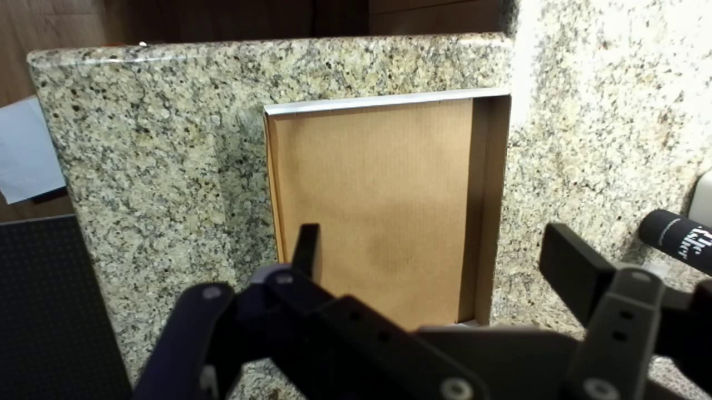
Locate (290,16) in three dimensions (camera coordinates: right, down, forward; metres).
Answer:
(-0.237, -0.643, 1.422)

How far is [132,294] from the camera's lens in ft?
1.768

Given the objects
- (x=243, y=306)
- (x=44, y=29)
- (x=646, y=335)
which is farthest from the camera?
(x=44, y=29)

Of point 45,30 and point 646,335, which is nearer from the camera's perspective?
point 646,335

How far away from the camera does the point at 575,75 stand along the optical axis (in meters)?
0.600

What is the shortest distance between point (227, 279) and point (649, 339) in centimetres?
54.7

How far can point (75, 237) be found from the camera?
0.566m

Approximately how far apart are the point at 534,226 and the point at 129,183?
60.1 cm

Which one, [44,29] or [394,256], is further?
[44,29]

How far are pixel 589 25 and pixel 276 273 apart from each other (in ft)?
2.085

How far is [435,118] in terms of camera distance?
1.844ft

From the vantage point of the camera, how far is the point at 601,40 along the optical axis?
0.590 m

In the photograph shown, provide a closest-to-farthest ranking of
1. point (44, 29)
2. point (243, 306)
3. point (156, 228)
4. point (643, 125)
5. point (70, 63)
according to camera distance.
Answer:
1. point (243, 306)
2. point (70, 63)
3. point (156, 228)
4. point (643, 125)
5. point (44, 29)

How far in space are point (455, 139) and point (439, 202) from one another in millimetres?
97

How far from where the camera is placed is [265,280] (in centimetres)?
11.4

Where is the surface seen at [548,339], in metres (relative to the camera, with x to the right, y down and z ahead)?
(0.044, 0.032, 0.095)

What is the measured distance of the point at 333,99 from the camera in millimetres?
518

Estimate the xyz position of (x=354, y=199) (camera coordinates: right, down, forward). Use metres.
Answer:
(-0.006, -0.002, 0.574)

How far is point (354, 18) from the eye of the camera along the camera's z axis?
4.121 ft

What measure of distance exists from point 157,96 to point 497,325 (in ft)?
2.132

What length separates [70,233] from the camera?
22.12 inches

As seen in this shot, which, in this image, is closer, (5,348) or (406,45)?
(406,45)

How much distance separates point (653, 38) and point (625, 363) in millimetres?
720
